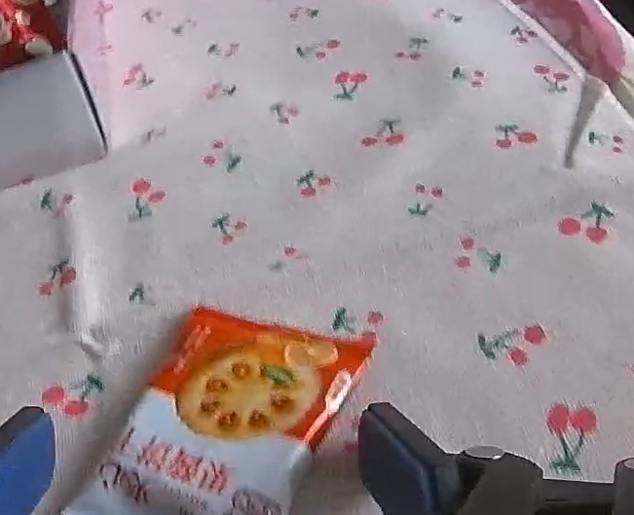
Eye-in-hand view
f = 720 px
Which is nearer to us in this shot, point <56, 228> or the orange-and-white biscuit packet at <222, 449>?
orange-and-white biscuit packet at <222, 449>
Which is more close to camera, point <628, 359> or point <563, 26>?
point <628, 359>
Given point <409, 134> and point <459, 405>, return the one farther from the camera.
point <409, 134>
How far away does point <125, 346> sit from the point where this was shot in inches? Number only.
7.6
